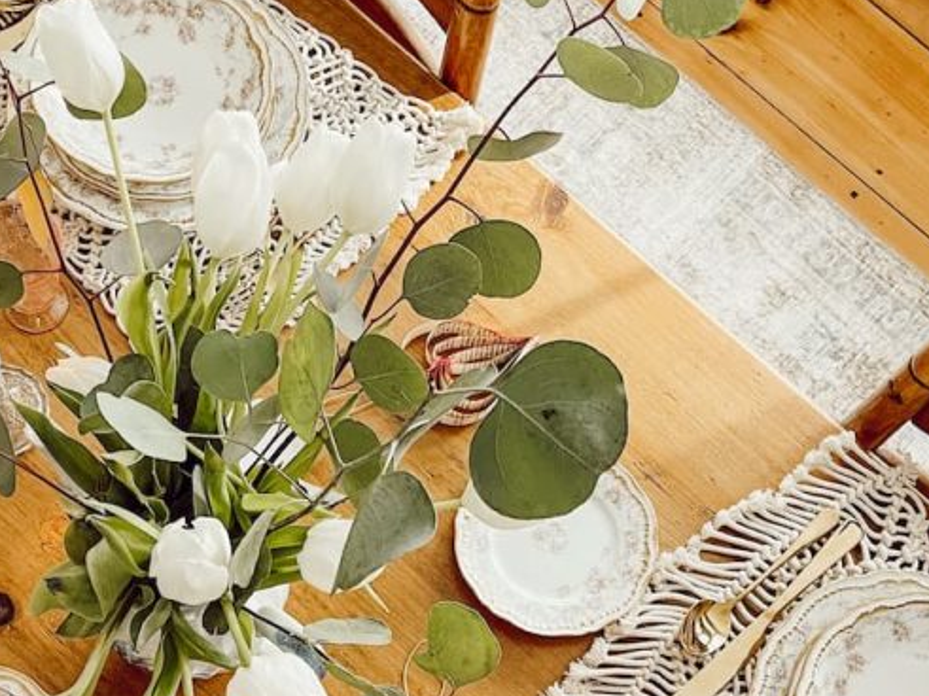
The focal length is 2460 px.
(1) Compute the depth of the stacked plate at <182, 89> in camera coordinates. Report lengths in m.
Solution: 2.00 metres or so.
